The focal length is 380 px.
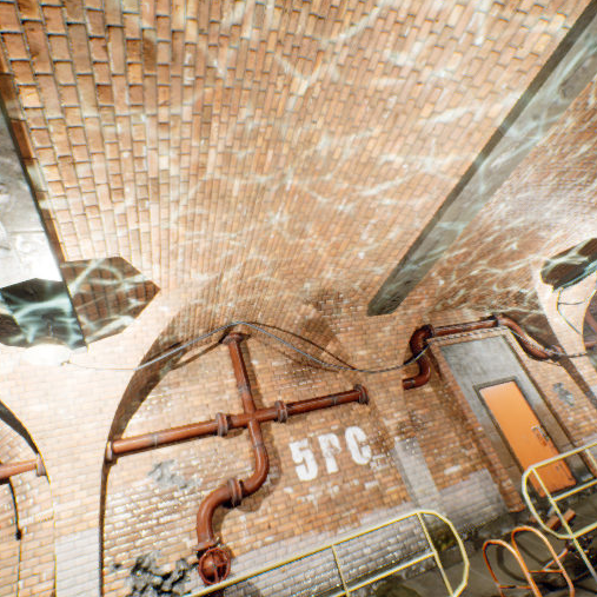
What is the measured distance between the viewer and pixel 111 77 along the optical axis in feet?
9.04

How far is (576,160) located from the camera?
18.4 ft

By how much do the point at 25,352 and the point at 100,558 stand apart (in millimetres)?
2816

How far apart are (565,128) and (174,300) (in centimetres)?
548

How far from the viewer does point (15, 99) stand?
8.40ft

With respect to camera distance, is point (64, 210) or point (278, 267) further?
point (278, 267)

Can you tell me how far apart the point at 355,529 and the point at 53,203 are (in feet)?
19.0

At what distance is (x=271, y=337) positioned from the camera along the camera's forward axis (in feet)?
23.5

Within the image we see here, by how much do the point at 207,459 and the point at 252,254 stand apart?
10.5ft

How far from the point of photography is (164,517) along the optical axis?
5.10 meters

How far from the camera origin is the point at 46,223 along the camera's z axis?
339 cm

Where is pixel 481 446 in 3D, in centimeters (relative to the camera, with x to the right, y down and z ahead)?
(338, 275, 698)

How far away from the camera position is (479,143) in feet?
14.0

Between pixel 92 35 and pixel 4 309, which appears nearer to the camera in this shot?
pixel 92 35

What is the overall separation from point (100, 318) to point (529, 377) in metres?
8.58

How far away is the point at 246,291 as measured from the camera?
5848 millimetres

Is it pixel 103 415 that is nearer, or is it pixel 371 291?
pixel 103 415

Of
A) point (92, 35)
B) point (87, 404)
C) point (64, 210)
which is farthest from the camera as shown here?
point (87, 404)

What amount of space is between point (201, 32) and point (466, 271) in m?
6.34

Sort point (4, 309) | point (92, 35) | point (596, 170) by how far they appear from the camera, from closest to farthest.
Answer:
1. point (92, 35)
2. point (4, 309)
3. point (596, 170)

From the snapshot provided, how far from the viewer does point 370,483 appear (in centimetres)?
615

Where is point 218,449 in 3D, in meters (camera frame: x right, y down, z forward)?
(-1.25, 2.35, 5.81)

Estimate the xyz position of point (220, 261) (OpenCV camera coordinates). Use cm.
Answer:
(-105, -49, 507)
